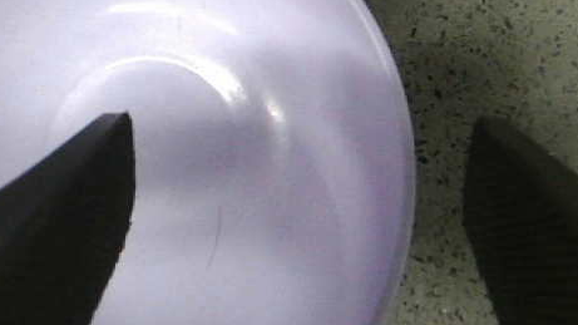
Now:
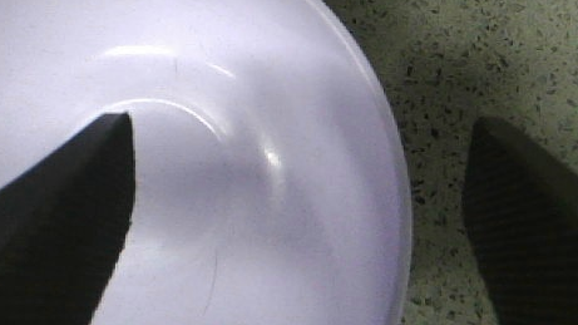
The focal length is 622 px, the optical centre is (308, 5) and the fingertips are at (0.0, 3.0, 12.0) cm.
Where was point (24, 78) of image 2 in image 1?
[26, 35]
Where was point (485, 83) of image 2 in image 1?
[489, 45]
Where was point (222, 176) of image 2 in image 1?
[225, 134]
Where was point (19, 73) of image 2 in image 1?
[20, 30]
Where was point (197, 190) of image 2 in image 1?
[200, 147]
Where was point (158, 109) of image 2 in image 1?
[162, 68]
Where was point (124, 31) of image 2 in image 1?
out of view
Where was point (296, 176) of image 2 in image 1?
[300, 135]
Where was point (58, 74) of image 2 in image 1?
[60, 31]
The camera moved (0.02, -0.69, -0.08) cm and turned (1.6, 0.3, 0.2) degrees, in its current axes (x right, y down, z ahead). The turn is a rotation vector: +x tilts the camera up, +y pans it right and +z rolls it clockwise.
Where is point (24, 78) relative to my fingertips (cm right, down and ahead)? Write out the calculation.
Match in image 1: (26, 35)
Lens distortion: small
Without the rotation = (26, 35) rotated by (-1.6, -0.3, -0.2) degrees = (22, 54)
Shift in y = 54 - 78 = -24 px
Pixels from centre = 54 - 5 = 49 px
Depth = (focal length * move down - pixels from centre * move ahead) / shift = (622 * (-0.69) - 49 * (-0.08)) / (-24) = (-429.18 - (-3.92)) / (-24) = -425.26 / (-24) = 17.7 cm
Right of the camera = (x - centre x) * depth / focal length = (24 - 308) * 17.7 / 622 = -8.1 cm
Down from the camera = (y - centre y) * depth / focal length = (78 - 5) * 17.7 / 622 = 2.1 cm
Offset = (right, down, depth) - fingertips = (-8.1, 2.1, 17.7) - (0.0, 3.0, 12.0) = (-8.1, -0.9, 5.7) cm
Between the fingers? no
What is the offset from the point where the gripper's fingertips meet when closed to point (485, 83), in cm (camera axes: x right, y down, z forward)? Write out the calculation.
Match in image 1: (489, 45)
Lens distortion: small
Without the rotation = (489, 45) rotated by (-1.6, -0.3, -0.2) degrees = (486, 62)
Shift in y = 62 - 83 = -21 px
Pixels from centre = 62 - 5 = 57 px
Depth = (focal length * move down - pixels from centre * move ahead) / shift = (622 * (-0.69) - 57 * (-0.08)) / (-21) = (-429.18 - (-4.56)) / (-21) = -424.62 / (-21) = 20.2 cm
Right of the camera = (x - centre x) * depth / focal length = (485 - 308) * 20.2 / 622 = 5.7 cm
Down from the camera = (y - centre y) * depth / focal length = (83 - 5) * 20.2 / 622 = 2.5 cm
Offset = (right, down, depth) - fingertips = (5.7, 2.5, 20.2) - (0.0, 3.0, 12.0) = (5.7, -0.5, 8.2) cm
Between the fingers? no
